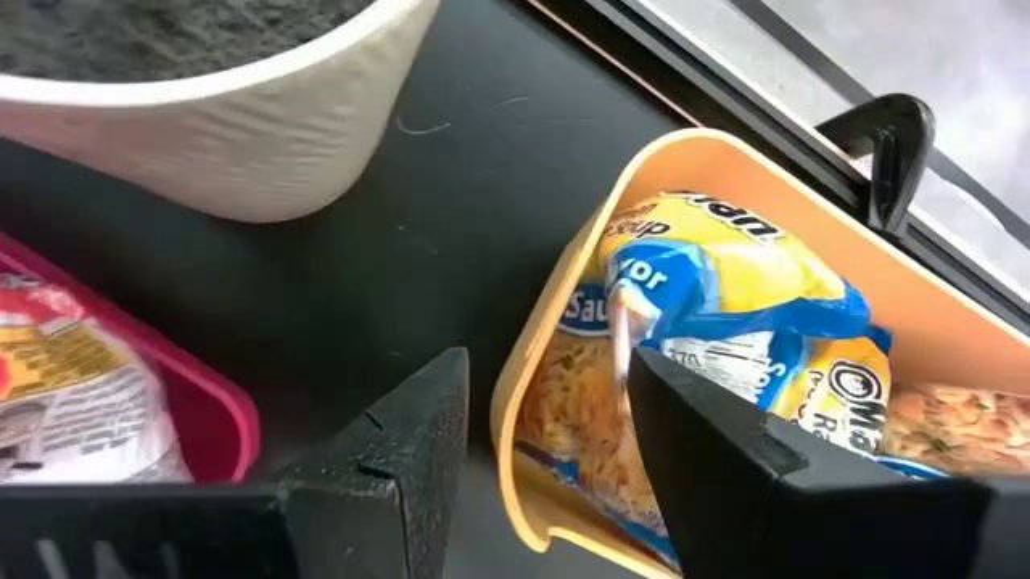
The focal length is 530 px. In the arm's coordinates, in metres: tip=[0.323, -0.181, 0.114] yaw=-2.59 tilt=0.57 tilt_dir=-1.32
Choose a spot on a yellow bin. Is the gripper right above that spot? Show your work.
Yellow bin: pixel (556, 344)
Where the gripper would land: (521, 375)
Gap right in the picture ≈ 0.012 m
Gap up in the picture ≈ 0.009 m
Picture right, in the arm's axes = (cos(yaw), sin(yaw)) = (cos(-2.59), sin(-2.59)) = (-0.852, -0.524)
Picture up, in the arm's axes = (-sin(yaw), cos(yaw)) = (0.524, -0.852)
Move = gap right × picture right + gap up × picture up = 0.012 × (-0.852, -0.524) + 0.009 × (0.524, -0.852) = (-0.006, -0.014) m
New position = tip + move = (0.323, -0.181) + (-0.006, -0.014) = (0.317, -0.195) m
Length of the move = √((-0.006)² + (-0.014)²) = 0.015 m
Lined up (within 0.02 m)? 0.015 < 0.02, so yes
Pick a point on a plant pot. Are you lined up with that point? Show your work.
Plant pot: pixel (227, 119)
Where the gripper would land: (521, 375)
Gap right in the picture ≈ -0.065 m
Gap up in the picture ≈ 0.042 m
Picture right, in the arm's axes = (cos(yaw), sin(yaw)) = (cos(-2.59), sin(-2.59)) = (-0.852, -0.524)
Picture up, in the arm's axes = (-sin(yaw), cos(yaw)) = (0.524, -0.852)
Move = gap right × picture right + gap up × picture up = -0.065 × (-0.852, -0.524) + 0.042 × (0.524, -0.852) = (0.077, -0.002) m
New position = tip + move = (0.323, -0.181) + (0.077, -0.002) = (0.400, -0.183) m
Length of the move = √(0.077² + (-0.002)²) = 0.077 m
Lined up (within 0.02 m)? 0.077 ≥ 0.02, so no
